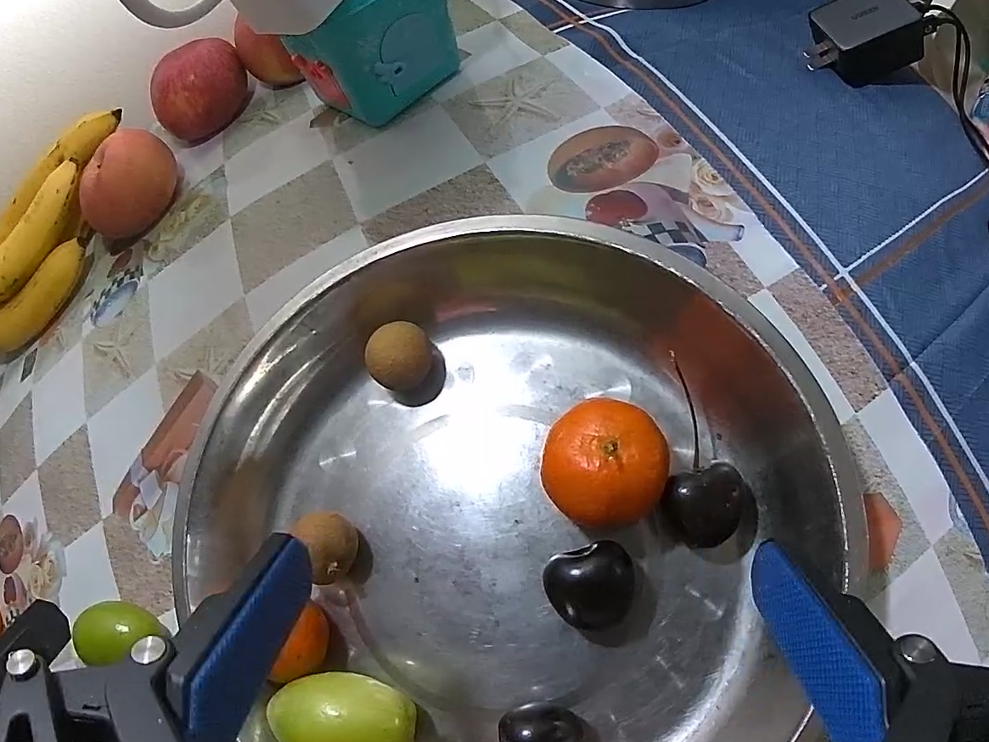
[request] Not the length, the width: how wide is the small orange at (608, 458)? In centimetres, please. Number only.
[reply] 3.7
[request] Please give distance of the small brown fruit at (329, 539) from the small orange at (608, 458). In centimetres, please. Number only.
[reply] 9.5
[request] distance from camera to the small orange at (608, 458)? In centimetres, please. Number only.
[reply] 14.3
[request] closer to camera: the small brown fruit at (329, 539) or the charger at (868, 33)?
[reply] small brown fruit
